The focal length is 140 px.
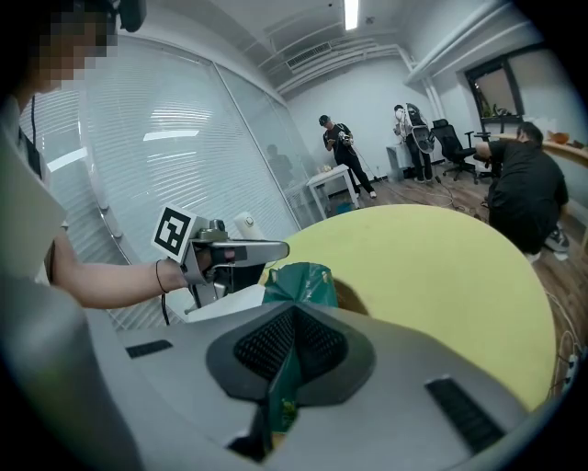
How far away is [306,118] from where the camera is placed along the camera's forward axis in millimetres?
2471

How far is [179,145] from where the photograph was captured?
48.3 cm

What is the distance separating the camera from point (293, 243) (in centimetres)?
57.0

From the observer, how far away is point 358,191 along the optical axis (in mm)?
2686

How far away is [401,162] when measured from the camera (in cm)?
200.8

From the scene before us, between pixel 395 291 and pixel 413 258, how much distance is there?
0.298 feet

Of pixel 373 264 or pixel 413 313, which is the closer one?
pixel 413 313

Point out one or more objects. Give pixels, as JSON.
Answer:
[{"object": "pack", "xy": [299, 278]}]

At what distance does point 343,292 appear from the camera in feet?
0.87

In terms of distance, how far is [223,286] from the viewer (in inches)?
7.04

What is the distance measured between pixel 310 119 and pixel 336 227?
10.217ft

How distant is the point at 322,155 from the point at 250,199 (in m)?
2.61

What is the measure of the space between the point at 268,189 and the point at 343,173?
1.04 meters

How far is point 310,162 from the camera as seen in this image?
2.60 metres

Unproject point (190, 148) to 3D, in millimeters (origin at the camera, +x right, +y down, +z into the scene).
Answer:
(-520, -424, 535)

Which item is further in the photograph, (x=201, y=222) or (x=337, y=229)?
(x=337, y=229)

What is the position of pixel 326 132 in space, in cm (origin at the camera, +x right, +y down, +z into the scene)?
(56.9, -176.5, 207.3)

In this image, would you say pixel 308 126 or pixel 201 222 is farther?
pixel 308 126
